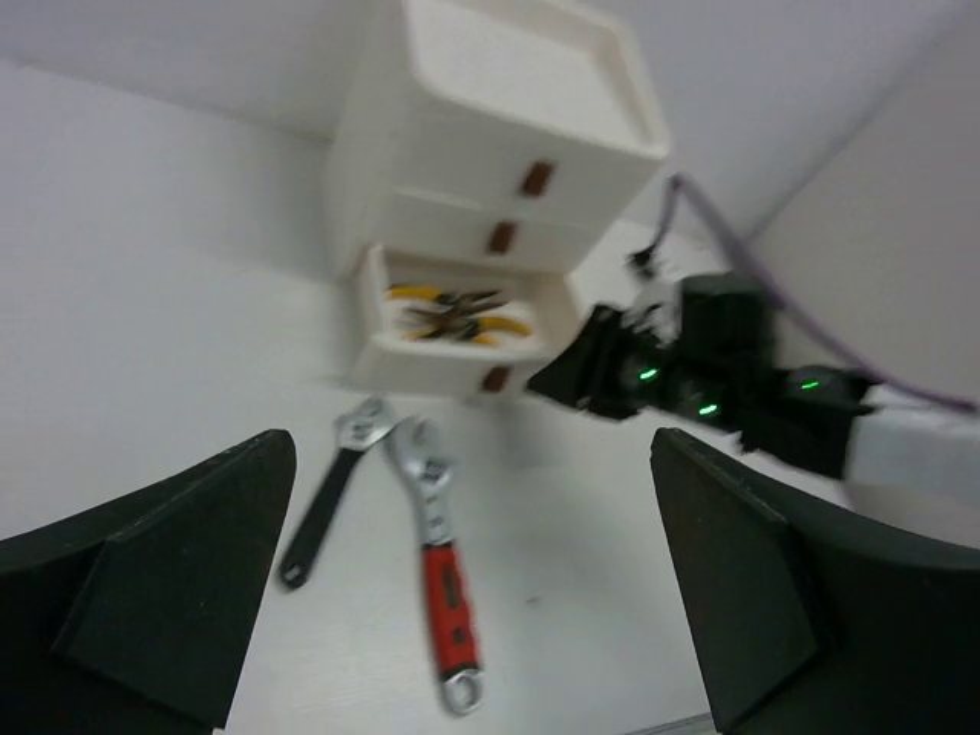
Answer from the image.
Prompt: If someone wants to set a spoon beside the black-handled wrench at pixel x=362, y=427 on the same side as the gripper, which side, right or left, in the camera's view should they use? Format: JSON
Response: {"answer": "right"}

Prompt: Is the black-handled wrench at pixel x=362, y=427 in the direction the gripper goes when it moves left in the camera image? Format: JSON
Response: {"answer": "yes"}

